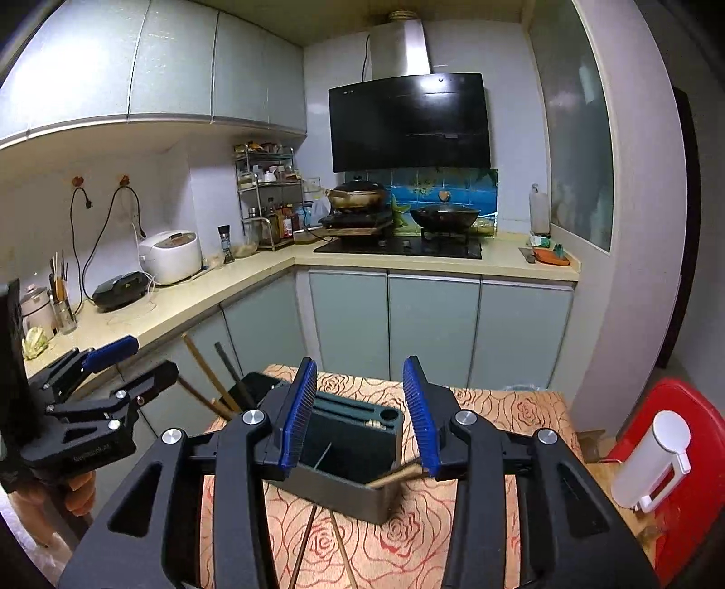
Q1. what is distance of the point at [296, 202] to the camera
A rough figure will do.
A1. 1640 mm

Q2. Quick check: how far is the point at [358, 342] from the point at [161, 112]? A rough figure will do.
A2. 1298 mm

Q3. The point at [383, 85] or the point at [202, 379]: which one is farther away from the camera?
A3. the point at [383, 85]

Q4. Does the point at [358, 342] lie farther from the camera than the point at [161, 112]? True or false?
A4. true

